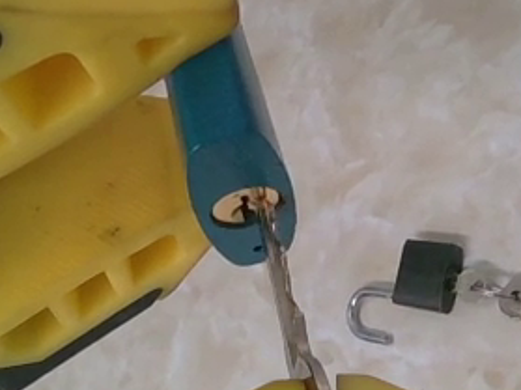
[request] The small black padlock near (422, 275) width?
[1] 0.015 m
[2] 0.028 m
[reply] 2
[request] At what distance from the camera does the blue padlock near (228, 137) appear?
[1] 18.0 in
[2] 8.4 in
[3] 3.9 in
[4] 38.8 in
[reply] 3
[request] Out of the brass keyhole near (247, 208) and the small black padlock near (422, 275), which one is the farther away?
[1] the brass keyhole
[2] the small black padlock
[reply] 2
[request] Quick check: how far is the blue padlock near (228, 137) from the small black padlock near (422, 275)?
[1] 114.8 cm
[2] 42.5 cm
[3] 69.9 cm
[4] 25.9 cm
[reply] 4
